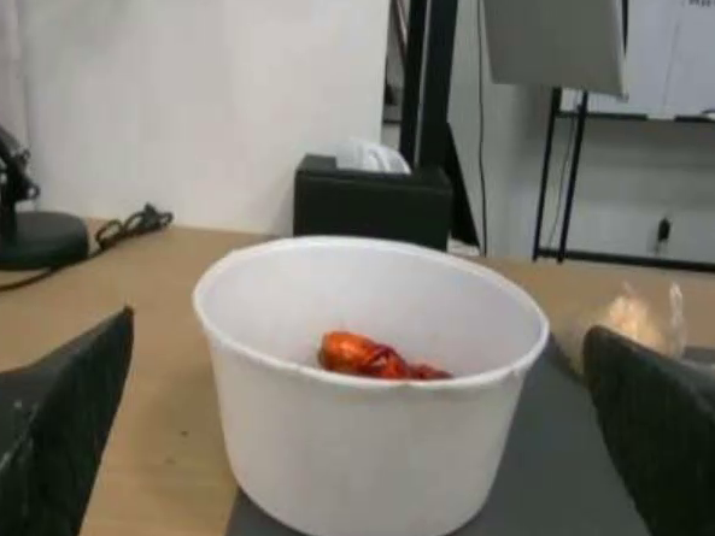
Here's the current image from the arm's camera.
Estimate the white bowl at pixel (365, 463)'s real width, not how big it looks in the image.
0.178 meters

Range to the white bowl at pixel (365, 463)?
0.313 meters

